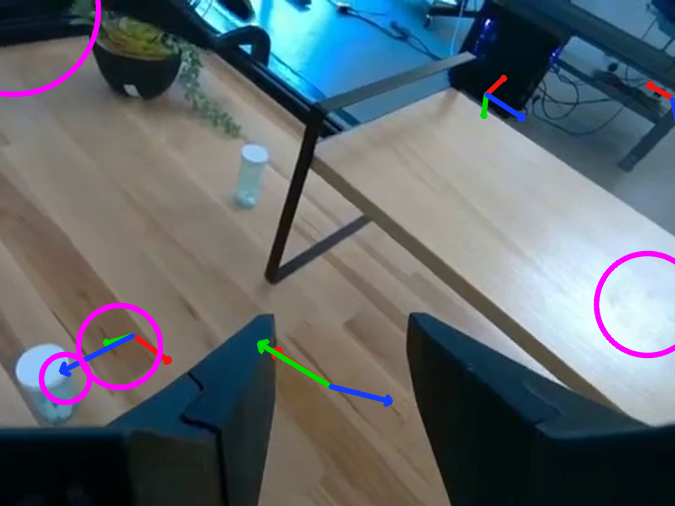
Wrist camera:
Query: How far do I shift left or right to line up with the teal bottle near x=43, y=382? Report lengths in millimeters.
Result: Left: 157 mm
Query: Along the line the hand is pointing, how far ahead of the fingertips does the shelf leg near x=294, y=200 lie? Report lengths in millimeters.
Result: 233 mm
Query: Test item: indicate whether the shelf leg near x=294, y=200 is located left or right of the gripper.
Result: Left
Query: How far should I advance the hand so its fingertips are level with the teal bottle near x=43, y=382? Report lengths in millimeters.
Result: 116 mm
